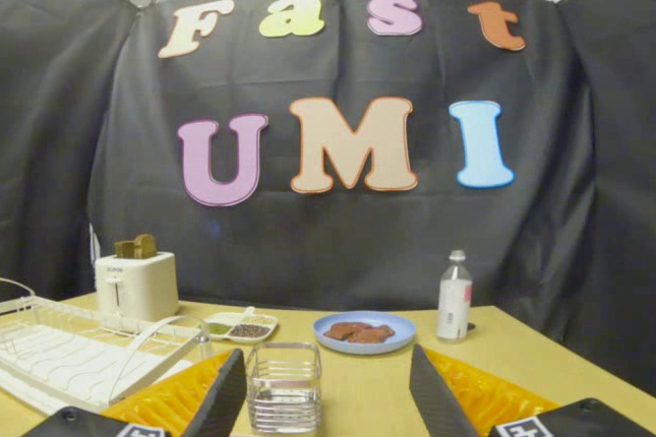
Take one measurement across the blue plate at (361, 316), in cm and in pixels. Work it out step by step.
True size ≈ 19.2 cm
Edge pixels: (314, 332), (414, 332)
Apparent size = 414 - 314 = 100 px
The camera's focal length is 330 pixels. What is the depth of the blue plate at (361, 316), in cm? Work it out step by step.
Depth = focal length × true size / apparent size = 330 × 19.2 / 100 = 63.4 cm
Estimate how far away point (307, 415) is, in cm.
27.7
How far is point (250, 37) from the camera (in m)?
1.027
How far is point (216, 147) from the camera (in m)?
1.001
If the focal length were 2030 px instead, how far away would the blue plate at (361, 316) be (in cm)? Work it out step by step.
Depth = focal length × true size / apparent size = 2030 × 19.2 / 100 = 389.8 cm
